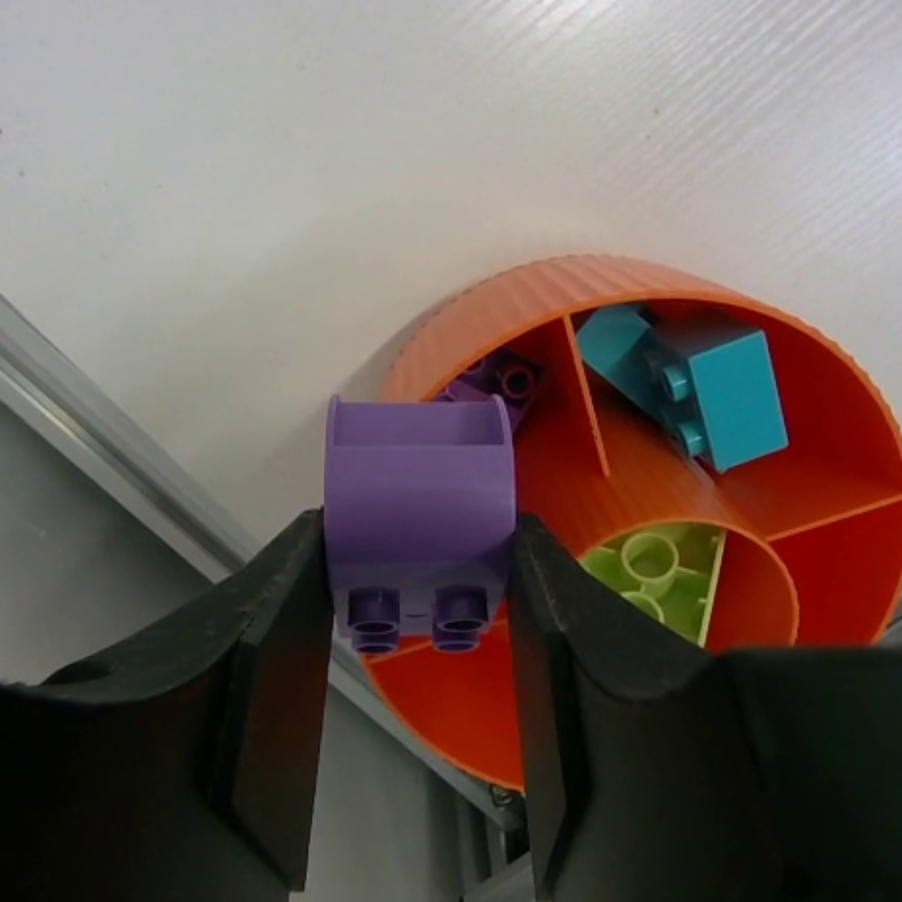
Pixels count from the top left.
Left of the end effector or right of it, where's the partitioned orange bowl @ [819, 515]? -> Right
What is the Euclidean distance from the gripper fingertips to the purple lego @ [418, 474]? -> 2.2 cm
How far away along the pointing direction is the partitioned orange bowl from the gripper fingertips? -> 2.7 cm
